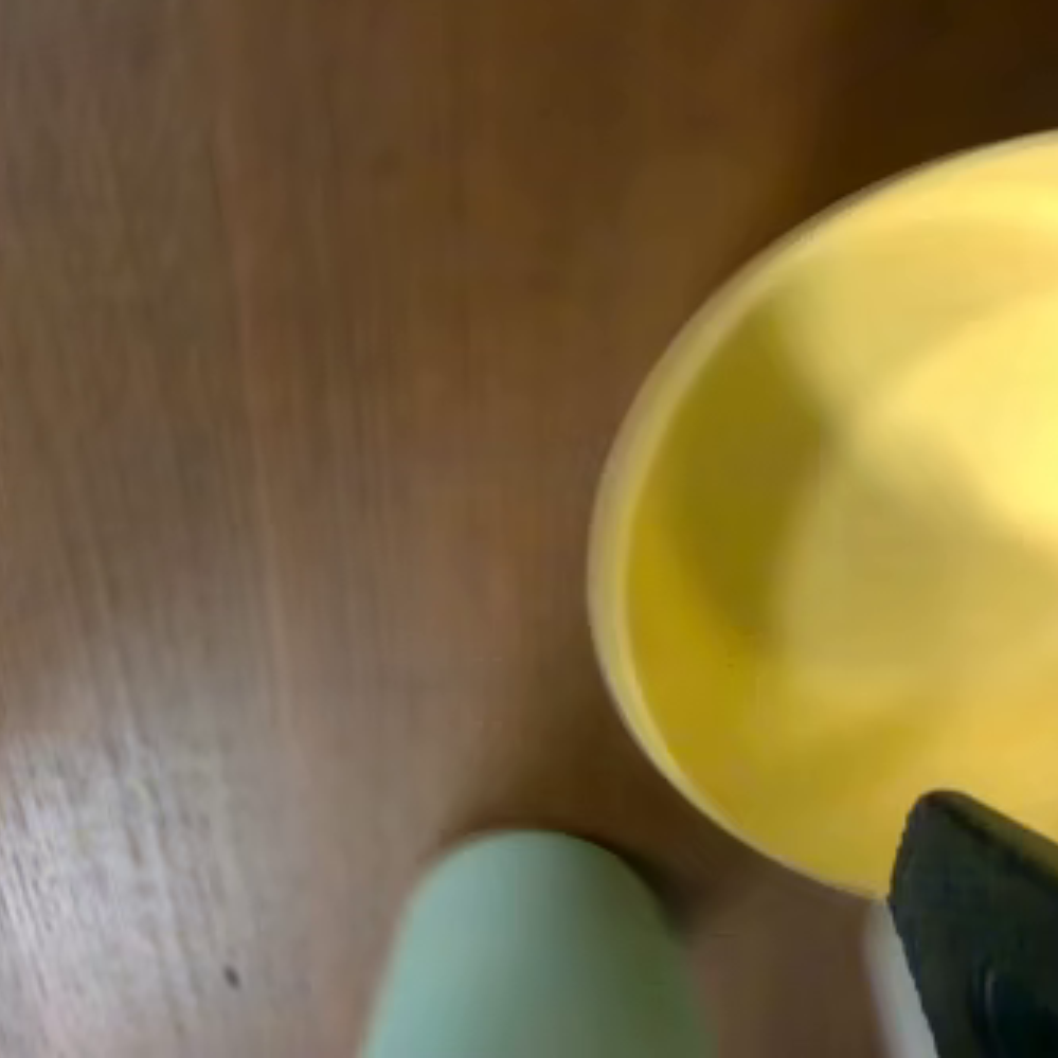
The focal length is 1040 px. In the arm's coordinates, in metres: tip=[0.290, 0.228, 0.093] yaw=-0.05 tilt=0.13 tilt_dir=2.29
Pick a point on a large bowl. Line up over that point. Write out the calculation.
Large bowl: pixel (1008, 535)
Going straight down, the gripper lands at: (467, 464)
Error right in the image ≈ 0.100 m
Error up in the image ≈ -0.009 m
Image right, in the arm's axes = (cos(yaw), sin(yaw)) = (cos(-0.05), sin(-0.05)) = (0.999, -0.050)
Image up, in the arm's axes = (-sin(yaw), cos(yaw)) = (0.050, 0.999)
Move = error right × image right + error up × image up = 0.100 × (0.999, -0.050) + (-0.009) × (0.050, 0.999) = (0.099, -0.014) m
New position = tip + move = (0.290, 0.228) + (0.099, -0.014) = (0.389, 0.214) m
Distance to move = √(0.099² + (-0.014)²) = 0.100 m
Lined up before moving (within 0.02 m)? 0.100 ≥ 0.02, so no
